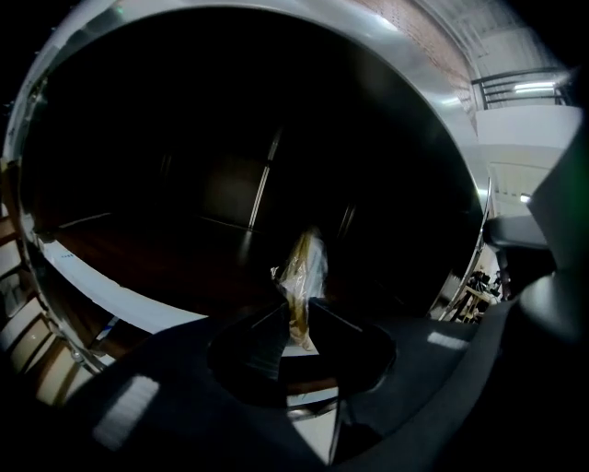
How far is the point at (261, 191) from me, looking through this camera in cm? No need to be exact.
Answer: 45 cm
The point at (231, 223) from the point at (222, 199), distance in cm? No need to be exact.
Answer: 9 cm
Distance of the point at (230, 184) relative to the point at (261, 191) in cm? No need to be exact.
Answer: 11 cm
Does the gap between the lens and the point at (222, 199) exceed 100 cm? (Y/N)
Answer: N
Find the distance between the point at (214, 200) and the camera. Measure in cm. No need to be exact.
Answer: 42 cm
how about the point at (223, 215), is it farther than 34 cm from the camera
(Y/N)
Answer: Y
The point at (223, 215) is how far from the point at (215, 204) in cm? No need to be exact.
Answer: 4 cm
